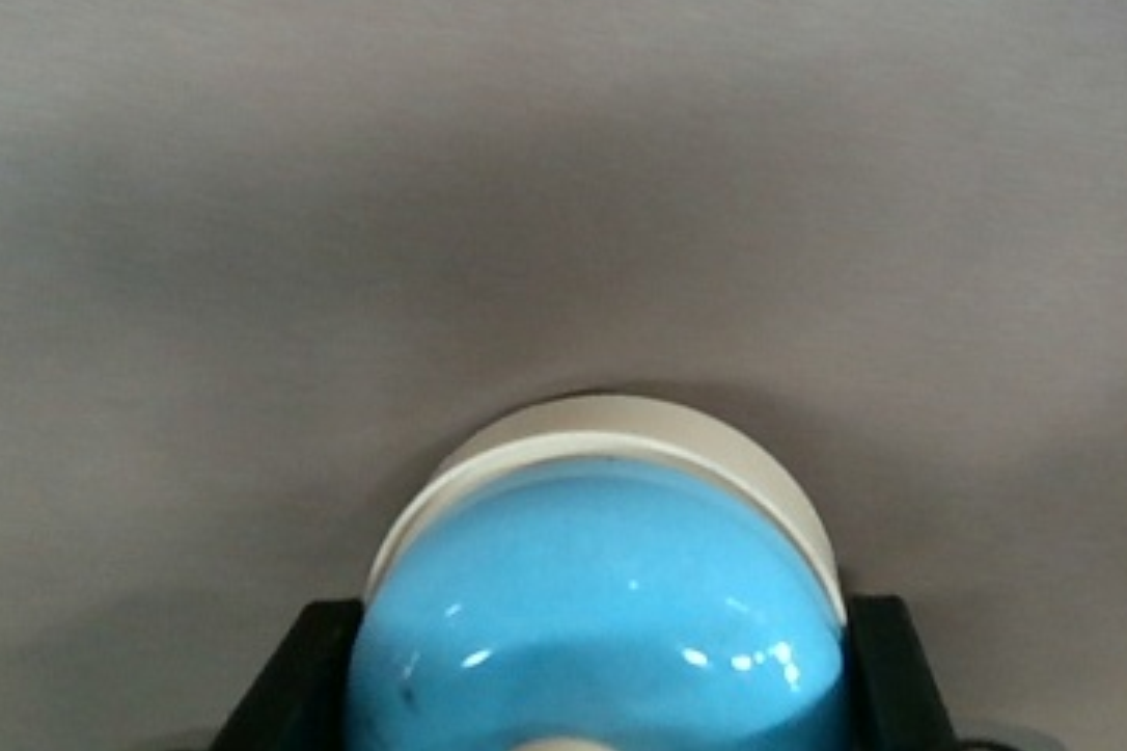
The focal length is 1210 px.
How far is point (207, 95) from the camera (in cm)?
15.1
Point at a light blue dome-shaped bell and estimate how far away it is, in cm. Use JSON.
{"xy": [596, 718], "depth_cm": 12.0}
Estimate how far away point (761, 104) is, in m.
0.151
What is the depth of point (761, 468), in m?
0.148
